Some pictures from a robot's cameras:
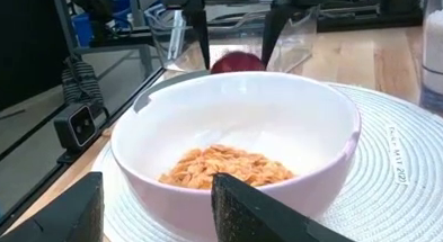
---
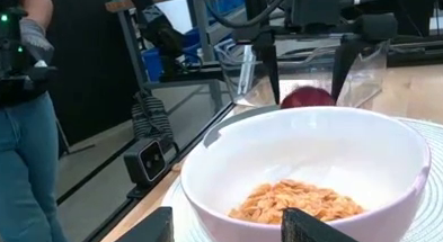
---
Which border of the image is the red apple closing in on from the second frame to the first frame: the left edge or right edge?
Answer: left edge
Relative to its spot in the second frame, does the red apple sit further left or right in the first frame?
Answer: left
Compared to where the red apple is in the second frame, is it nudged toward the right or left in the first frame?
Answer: left
